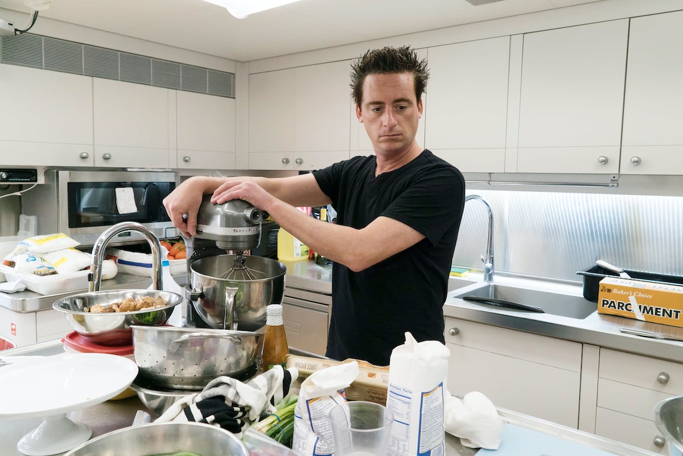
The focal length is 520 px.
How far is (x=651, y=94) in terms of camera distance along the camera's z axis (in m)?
2.13

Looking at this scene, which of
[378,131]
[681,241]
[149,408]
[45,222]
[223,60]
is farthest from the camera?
[223,60]

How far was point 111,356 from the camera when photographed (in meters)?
1.01

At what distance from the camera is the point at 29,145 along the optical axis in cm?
266

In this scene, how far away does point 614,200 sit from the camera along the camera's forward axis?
2568mm

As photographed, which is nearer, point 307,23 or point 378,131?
point 378,131

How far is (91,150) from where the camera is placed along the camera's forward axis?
289 cm

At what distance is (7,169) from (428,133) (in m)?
2.16

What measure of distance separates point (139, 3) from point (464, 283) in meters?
2.11

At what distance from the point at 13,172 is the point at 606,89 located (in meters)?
2.85

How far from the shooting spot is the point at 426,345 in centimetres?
76

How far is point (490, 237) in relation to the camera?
2734mm

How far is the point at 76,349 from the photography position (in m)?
1.12

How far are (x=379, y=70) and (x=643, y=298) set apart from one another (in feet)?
4.64

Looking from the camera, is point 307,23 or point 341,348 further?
point 307,23

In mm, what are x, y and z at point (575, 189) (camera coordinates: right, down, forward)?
(1080, -180, 2414)

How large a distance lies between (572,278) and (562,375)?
2.74 ft

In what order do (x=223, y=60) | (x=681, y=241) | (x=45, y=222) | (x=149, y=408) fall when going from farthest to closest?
(x=223, y=60) → (x=45, y=222) → (x=681, y=241) → (x=149, y=408)

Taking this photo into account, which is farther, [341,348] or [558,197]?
[558,197]

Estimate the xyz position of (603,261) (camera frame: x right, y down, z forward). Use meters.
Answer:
(1.22, 0.16, 2.44)

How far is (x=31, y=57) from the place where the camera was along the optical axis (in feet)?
8.60

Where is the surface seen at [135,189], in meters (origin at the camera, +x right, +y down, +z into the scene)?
(-1.19, -0.22, 3.02)

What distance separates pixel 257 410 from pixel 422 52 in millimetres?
2331
